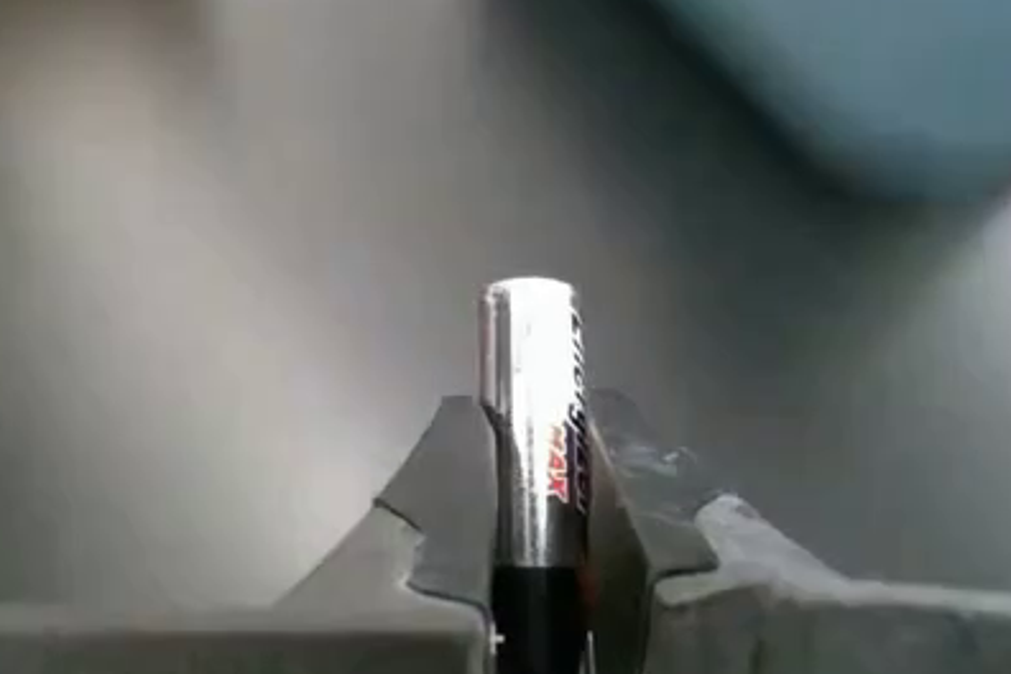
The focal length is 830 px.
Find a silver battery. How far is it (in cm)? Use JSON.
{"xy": [532, 379], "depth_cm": 9.9}
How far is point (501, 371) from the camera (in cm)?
10.1
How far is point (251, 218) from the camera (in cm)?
21.9
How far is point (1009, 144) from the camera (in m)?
0.254
